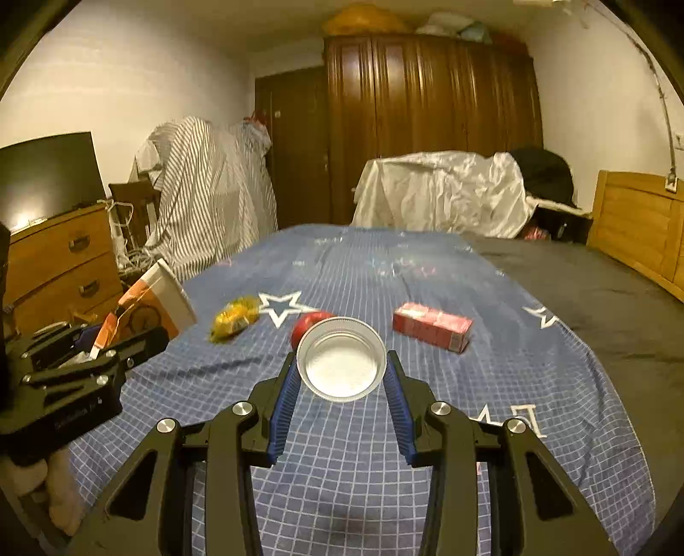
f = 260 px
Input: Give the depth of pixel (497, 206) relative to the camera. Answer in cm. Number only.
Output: 130.6
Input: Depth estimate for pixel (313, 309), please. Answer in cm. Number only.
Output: 46.5
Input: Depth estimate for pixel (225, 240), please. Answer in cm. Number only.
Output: 146.3
